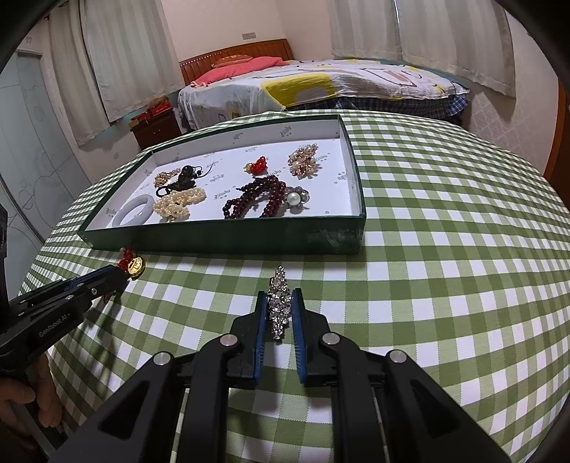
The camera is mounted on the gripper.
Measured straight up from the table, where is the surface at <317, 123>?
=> 2.4 cm.
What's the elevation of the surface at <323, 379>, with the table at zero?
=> 4.4 cm.
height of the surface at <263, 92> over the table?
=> 4.0 cm.
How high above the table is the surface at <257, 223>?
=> 3.3 cm.
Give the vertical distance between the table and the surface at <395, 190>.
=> 0.0 cm.
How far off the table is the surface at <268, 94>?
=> 3.2 cm.
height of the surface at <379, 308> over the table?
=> 0.0 cm.
